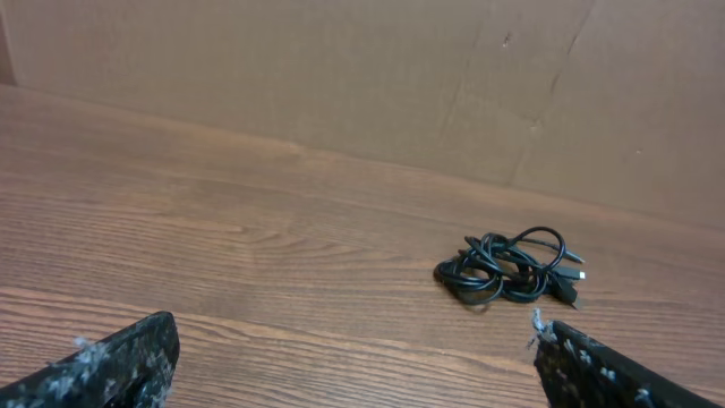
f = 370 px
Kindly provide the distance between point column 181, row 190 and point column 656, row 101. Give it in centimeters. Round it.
about 72 cm

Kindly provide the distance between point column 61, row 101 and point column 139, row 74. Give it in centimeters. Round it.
about 13 cm

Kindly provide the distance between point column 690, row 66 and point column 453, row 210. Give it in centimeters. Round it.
about 43 cm

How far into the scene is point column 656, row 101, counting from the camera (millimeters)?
about 586 mm

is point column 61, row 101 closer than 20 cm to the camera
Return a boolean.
false

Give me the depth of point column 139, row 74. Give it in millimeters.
about 556 mm

